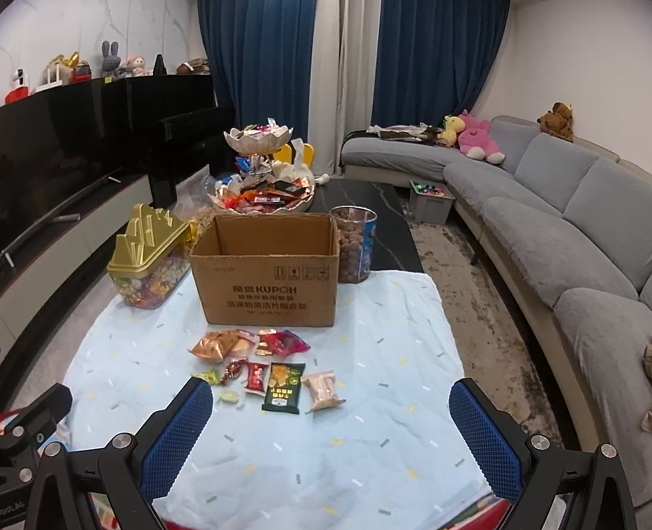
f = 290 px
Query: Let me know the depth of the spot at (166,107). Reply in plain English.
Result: In camera coordinates, the spot at (166,107) has a depth of 181.4 cm.
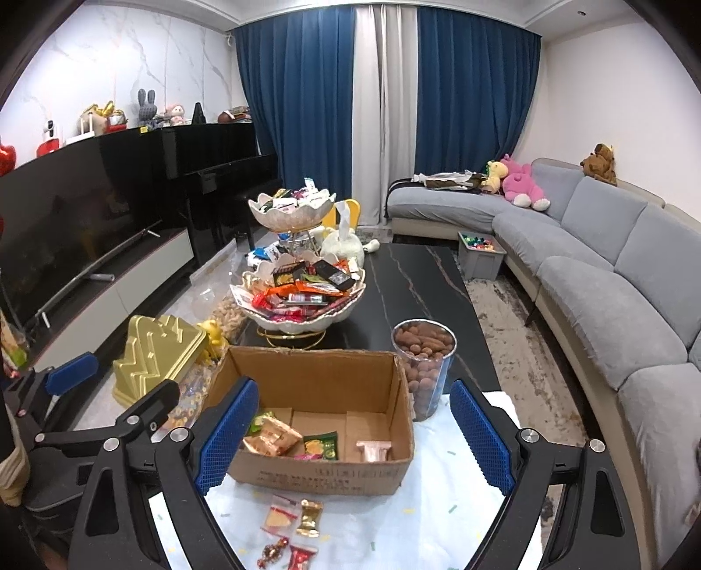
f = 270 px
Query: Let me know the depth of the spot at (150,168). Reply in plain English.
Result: In camera coordinates, the spot at (150,168) has a depth of 123.1 cm.
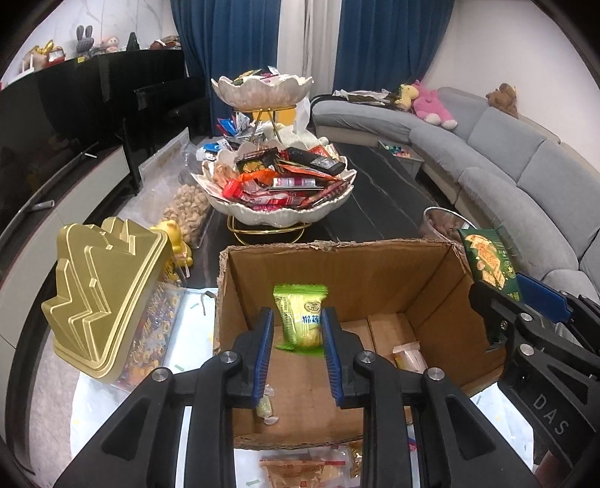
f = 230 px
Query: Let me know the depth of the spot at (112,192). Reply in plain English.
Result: In camera coordinates, the spot at (112,192) has a depth of 104.1 cm.
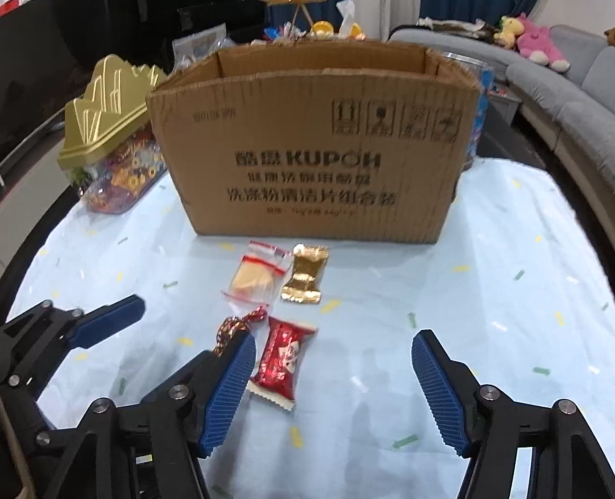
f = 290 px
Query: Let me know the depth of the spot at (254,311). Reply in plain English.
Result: In camera coordinates, the spot at (254,311) has a depth of 21.6 cm.
